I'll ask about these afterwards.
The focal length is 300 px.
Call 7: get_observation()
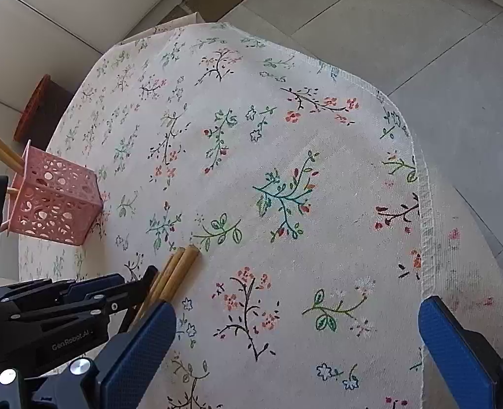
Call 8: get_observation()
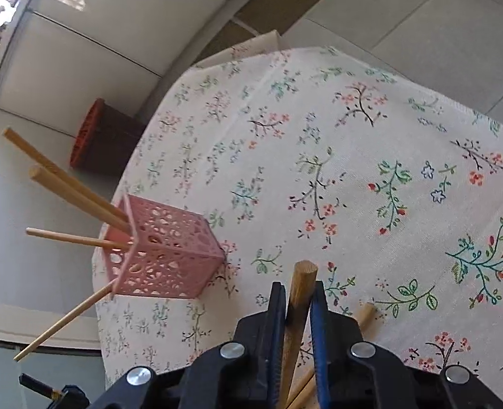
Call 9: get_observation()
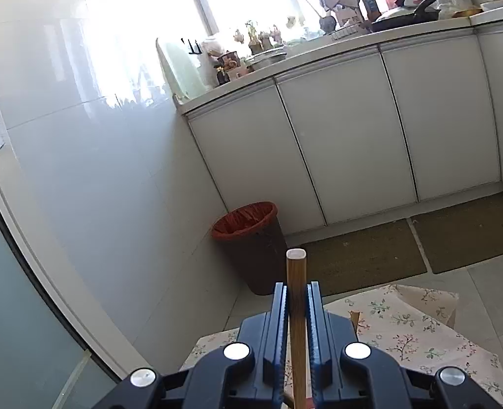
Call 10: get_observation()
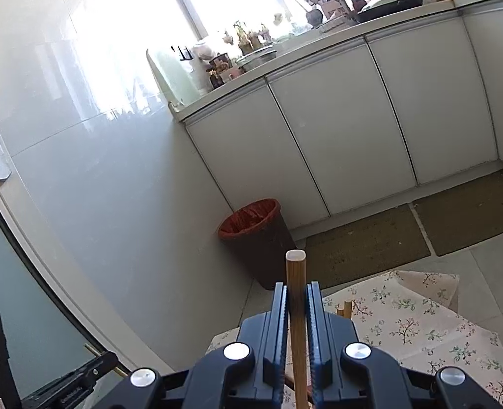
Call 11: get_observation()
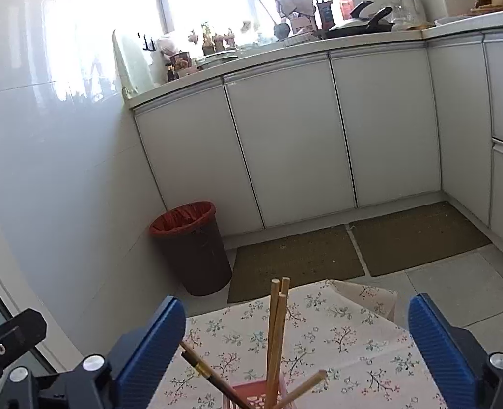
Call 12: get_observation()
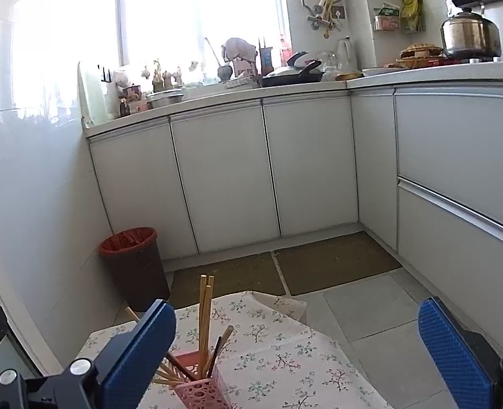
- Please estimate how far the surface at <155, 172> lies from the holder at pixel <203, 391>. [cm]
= 105.0
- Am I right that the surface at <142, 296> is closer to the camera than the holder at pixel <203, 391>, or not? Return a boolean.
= false
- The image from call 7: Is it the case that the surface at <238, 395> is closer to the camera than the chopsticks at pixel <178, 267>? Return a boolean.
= true
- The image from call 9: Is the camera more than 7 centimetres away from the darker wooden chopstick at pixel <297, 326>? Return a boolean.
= true
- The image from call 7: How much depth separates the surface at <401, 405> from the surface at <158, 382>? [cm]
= 9.1
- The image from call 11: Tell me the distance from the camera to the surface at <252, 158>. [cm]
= 117.8
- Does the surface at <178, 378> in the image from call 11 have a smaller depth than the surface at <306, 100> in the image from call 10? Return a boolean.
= true
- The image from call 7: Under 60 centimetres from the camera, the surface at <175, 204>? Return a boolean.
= true
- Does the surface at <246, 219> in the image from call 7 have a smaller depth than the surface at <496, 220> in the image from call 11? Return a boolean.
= true
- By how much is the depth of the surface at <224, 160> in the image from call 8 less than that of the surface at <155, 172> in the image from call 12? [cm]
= 95.0
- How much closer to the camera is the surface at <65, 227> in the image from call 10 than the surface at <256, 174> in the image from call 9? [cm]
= 61.1
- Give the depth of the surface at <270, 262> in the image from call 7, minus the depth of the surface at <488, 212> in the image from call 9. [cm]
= -77.1
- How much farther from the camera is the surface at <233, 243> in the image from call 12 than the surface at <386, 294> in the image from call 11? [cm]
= 86.3
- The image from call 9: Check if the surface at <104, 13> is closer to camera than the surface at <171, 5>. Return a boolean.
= true
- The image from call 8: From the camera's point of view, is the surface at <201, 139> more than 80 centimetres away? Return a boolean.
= false
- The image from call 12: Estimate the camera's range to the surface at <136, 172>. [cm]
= 128.4
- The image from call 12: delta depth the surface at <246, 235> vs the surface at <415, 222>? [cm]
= 51.7
